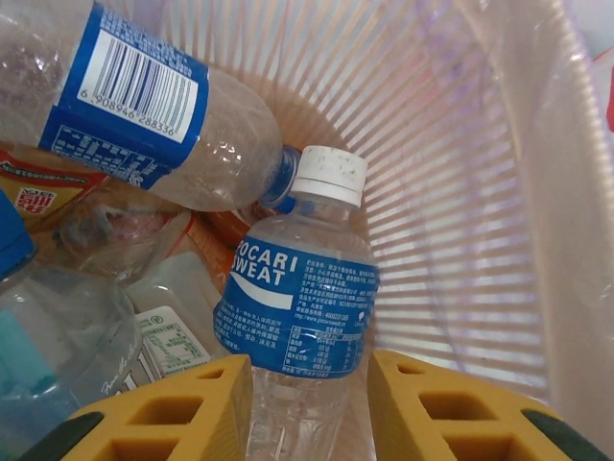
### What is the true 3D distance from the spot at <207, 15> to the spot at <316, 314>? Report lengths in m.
0.120

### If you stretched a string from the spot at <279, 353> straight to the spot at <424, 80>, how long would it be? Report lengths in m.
0.105

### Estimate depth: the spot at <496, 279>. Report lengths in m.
0.109

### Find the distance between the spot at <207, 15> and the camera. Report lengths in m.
0.144

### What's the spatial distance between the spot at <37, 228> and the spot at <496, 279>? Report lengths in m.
0.220

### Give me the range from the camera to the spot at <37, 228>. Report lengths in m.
0.202

